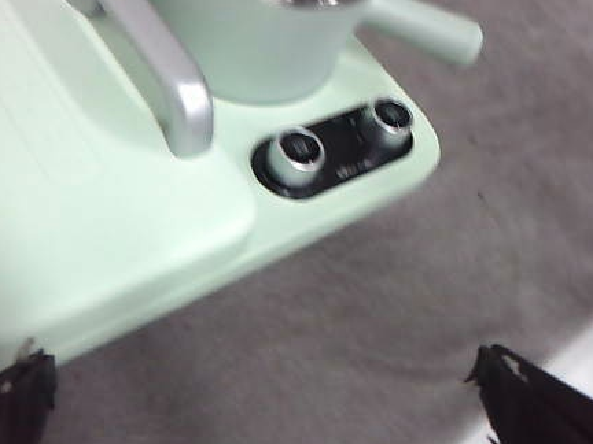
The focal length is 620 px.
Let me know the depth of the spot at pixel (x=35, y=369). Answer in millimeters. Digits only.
112
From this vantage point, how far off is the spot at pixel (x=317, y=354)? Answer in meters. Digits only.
0.389
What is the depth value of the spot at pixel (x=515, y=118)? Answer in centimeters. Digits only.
59.1
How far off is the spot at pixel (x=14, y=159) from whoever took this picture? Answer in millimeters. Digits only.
291
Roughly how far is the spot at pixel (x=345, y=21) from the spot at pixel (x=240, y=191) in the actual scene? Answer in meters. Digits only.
0.129
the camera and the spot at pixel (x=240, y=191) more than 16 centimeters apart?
Yes.
